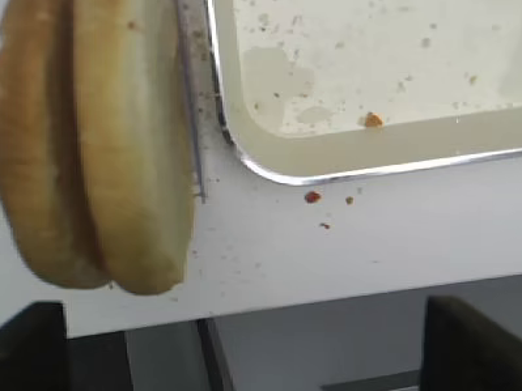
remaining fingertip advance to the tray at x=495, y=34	132 millimeters.
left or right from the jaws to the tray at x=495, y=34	Right.
